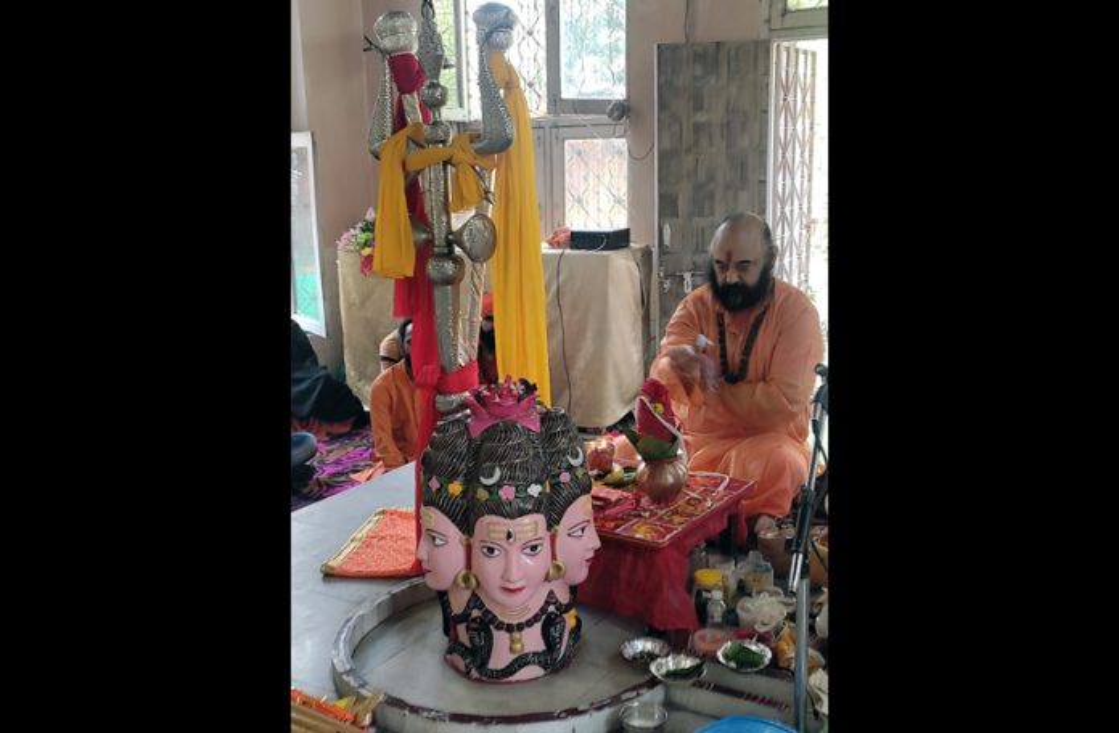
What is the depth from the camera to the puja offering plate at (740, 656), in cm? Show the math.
Opposite edges: (716, 656), (772, 656)
Physical size parallel to the image plane ≈ 19.4 cm
Apparent size = 772 - 716 = 56 px
Focal length ≈ 1030 px
Distance = focal length * physical size / apparent size = 1030 * 19.4 / 56 = 356.8 cm
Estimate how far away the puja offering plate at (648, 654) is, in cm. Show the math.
Opposite edges: (619, 651), (670, 651)
Physical size parallel to the image plane ≈ 18.6 cm
Apparent size = 670 - 619 = 51 px
Distance = focal length * physical size / apparent size = 1030 * 18.6 / 51 = 375.6 cm
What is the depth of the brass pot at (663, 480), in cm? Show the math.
Opposite edges: (639, 479), (687, 479)
Physical size parallel to the image plane ≈ 19.6 cm
Apparent size = 687 - 639 = 48 px
Distance = focal length * physical size / apparent size = 1030 * 19.6 / 48 = 420.6 cm
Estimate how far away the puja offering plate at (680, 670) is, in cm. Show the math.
Opposite edges: (648, 668), (705, 668)
Physical size parallel to the image plane ≈ 19.4 cm
Apparent size = 705 - 648 = 57 px
Distance = focal length * physical size / apparent size = 1030 * 19.4 / 57 = 350.6 cm
